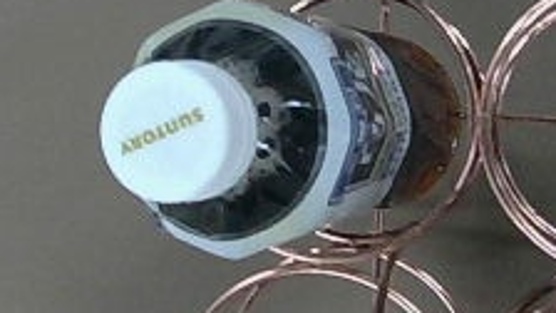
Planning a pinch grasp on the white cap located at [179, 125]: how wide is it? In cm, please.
Around 4.2 cm, I'd say.
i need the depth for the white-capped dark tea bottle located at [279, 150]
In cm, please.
The camera is 32.5 cm from the white-capped dark tea bottle located at [279, 150].
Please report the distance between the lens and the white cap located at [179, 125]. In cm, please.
Depth: 30.2 cm.
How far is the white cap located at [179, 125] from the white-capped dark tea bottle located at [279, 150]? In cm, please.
About 3.6 cm apart.
